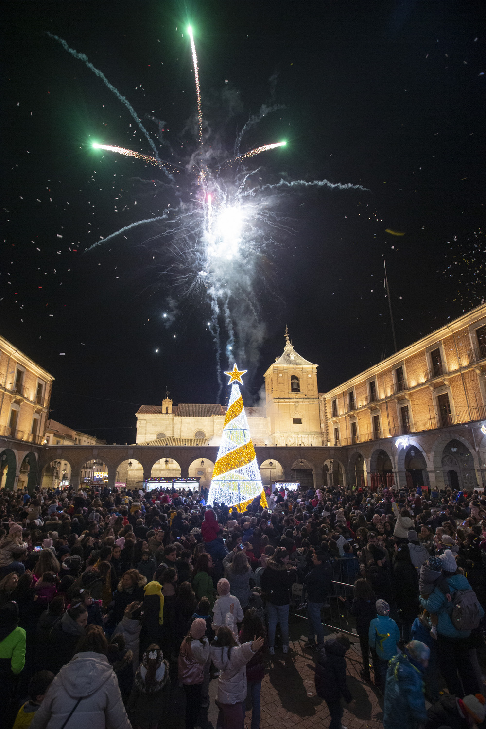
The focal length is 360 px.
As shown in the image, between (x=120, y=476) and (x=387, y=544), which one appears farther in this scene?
(x=120, y=476)

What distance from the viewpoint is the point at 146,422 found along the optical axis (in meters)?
38.1

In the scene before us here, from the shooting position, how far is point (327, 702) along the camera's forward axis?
3.12m

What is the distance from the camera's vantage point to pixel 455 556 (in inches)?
177

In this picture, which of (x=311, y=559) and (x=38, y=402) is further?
(x=38, y=402)

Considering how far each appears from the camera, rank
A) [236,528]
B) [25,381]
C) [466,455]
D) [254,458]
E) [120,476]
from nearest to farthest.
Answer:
[236,528], [254,458], [466,455], [25,381], [120,476]

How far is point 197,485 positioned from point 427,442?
12.7m

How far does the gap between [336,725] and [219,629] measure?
54.9 inches

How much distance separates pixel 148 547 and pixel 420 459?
20.4m

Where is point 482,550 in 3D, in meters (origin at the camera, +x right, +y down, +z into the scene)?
(3.07, 2.39, 4.66)

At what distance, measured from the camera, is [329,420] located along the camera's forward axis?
32.9m

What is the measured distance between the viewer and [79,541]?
582cm

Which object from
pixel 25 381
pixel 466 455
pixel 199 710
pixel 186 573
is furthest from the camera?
pixel 25 381

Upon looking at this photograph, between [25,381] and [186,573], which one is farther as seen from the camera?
[25,381]

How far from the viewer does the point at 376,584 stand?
462cm

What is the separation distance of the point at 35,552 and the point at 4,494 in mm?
10452

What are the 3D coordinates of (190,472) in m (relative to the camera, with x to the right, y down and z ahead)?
(-5.04, 10.43, 35.06)

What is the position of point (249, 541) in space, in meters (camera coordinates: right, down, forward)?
(0.12, 3.35, 6.89)

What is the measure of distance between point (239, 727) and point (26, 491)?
824 inches

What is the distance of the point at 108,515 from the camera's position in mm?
8484

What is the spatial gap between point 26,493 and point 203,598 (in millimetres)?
14562

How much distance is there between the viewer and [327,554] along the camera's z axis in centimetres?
525

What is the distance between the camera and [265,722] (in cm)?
340
